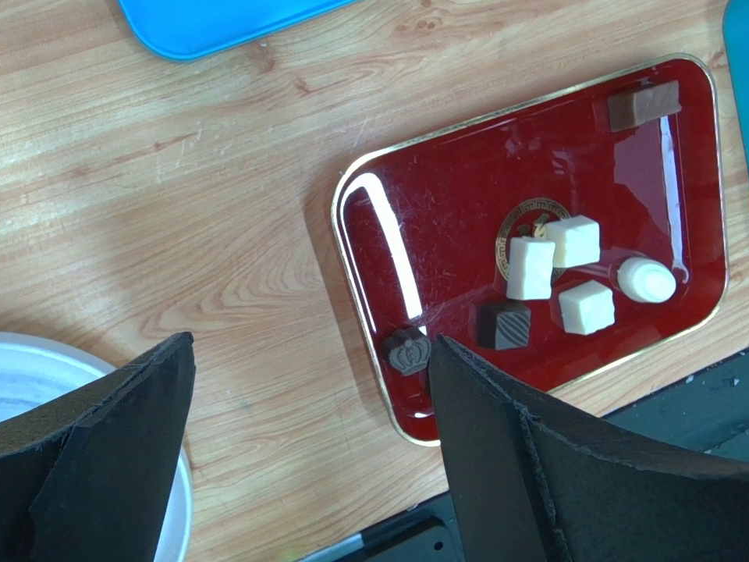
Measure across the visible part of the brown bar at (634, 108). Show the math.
Actual size ≈ 3.9 cm
Endpoints: (608, 114), (679, 98)
Size in pixels = √((679 − 608)² + (114 − 98)²) = 73 px
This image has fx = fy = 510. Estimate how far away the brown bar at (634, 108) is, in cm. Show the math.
Depth = focal length × actual size / size in pixels = 510 × 3.9 / 73 = 27.2 cm
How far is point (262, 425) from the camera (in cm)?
28.2
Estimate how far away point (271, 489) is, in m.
0.292
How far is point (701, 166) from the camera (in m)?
0.303
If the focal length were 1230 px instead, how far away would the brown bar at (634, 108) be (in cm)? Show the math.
Depth = focal length × actual size / size in pixels = 1230 × 3.9 / 73 = 65.7 cm
